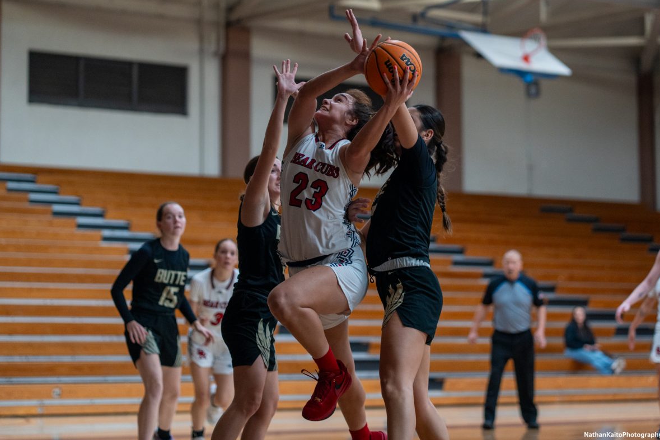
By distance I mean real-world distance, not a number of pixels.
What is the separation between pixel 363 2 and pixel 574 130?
26.0 feet

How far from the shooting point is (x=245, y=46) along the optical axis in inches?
1064

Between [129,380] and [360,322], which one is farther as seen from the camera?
[360,322]

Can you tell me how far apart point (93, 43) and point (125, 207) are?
3914 mm

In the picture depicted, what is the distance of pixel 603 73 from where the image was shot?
32.2 m

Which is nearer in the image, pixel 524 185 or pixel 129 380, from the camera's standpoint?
pixel 129 380

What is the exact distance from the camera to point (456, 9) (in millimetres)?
27624

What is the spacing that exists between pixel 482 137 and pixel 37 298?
14274mm

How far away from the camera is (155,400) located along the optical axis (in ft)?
33.0

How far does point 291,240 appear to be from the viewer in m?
7.24

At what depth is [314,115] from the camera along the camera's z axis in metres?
7.61

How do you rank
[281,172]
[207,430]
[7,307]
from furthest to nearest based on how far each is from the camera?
[7,307], [207,430], [281,172]

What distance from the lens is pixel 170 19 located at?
26.5 metres

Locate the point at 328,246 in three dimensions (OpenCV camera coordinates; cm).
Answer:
(-1, 13, 719)

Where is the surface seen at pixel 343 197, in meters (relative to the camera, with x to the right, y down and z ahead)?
(0.07, -0.11, 7.23)

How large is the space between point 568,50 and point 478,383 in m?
14.4

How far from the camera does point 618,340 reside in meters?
21.9

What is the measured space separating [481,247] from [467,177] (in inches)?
211

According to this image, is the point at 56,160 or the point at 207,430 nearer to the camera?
the point at 207,430

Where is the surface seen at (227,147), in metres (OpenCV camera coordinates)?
(-1.83, -1.29, 26.49)

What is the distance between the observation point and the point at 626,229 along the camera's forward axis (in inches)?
1148

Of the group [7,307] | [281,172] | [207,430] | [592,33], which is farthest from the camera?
[592,33]

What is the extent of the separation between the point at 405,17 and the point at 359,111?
20.5 metres
